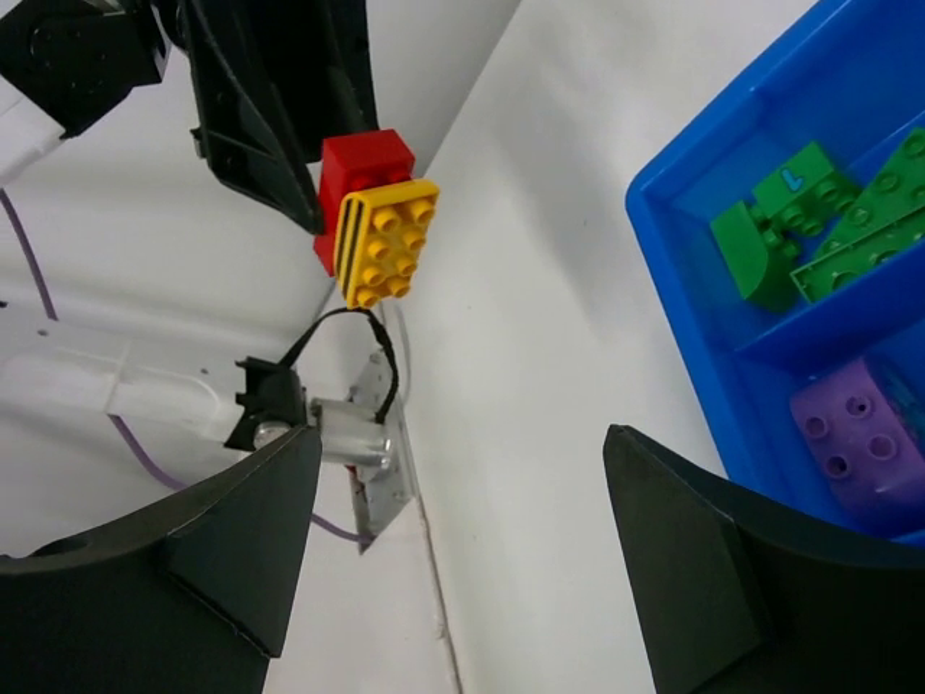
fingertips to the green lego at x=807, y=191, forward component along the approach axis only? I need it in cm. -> 12.9 cm
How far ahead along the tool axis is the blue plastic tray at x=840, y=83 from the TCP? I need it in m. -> 0.142 m
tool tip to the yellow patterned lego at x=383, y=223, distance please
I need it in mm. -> 102 mm
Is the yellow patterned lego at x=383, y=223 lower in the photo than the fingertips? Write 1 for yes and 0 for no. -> 0
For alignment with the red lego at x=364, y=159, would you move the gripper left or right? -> Left
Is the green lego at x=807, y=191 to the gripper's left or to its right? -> Right
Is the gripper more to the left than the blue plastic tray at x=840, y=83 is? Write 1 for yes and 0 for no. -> 1
